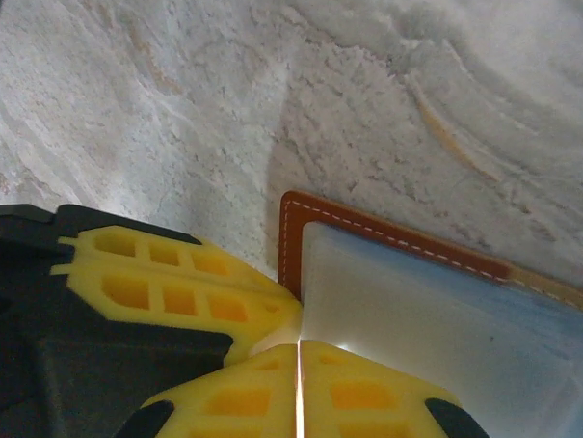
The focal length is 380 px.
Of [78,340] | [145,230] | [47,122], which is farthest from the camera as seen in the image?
[47,122]

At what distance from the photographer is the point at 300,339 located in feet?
0.366

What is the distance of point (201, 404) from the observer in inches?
2.55

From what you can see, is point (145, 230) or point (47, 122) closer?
point (145, 230)

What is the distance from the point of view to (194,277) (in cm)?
9.7

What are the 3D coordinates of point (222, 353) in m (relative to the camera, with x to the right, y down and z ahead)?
(-0.014, 0.028, 0.077)

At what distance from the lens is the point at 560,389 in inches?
2.72

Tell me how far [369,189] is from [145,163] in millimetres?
94

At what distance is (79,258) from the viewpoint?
0.274 ft

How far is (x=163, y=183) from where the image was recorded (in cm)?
14.3

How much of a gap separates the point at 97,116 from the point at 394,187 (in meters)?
0.129

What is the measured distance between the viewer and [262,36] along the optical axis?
95mm

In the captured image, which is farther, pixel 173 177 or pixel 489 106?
pixel 173 177

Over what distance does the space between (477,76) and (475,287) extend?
0.137 feet

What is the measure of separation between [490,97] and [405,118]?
17 mm

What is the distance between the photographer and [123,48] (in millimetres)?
130

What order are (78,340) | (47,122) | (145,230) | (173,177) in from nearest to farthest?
(78,340) → (145,230) → (173,177) → (47,122)

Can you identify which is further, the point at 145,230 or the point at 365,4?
the point at 145,230

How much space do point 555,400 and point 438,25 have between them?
0.244 ft

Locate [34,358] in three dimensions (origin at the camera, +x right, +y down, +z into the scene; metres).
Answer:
(-0.043, 0.023, 0.062)

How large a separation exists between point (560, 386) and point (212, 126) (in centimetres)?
10.7

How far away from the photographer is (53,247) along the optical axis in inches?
3.23

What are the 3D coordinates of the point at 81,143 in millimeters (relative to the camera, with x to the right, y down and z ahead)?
(-96, -35, 172)
